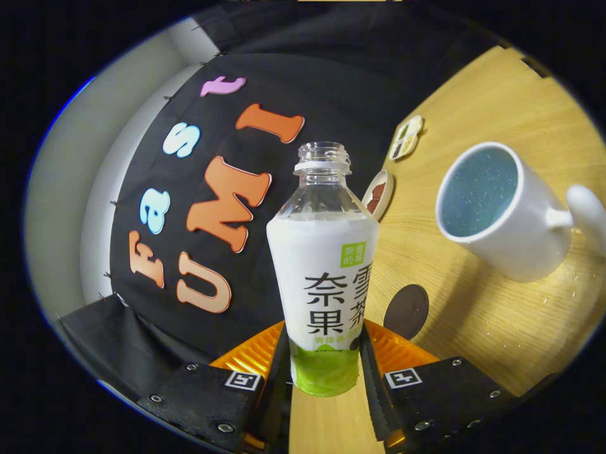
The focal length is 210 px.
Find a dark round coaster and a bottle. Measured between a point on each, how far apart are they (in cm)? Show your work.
Dark round coaster: pixel (407, 311), depth ≈ 19.2 cm
Bottle: pixel (322, 229), depth ≈ 8.3 cm
Offset across the image ≈ 12.9 cm
Depth offset = 19.2 - 8.3 = 10.9 cm
Total distance = sqrt(offset across the image^2 + depth offset^2) = sqrt(12.9^2 + 10.9^2) = 16.9 cm
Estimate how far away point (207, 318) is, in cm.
75.2
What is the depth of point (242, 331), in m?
0.76
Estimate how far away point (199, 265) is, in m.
0.74
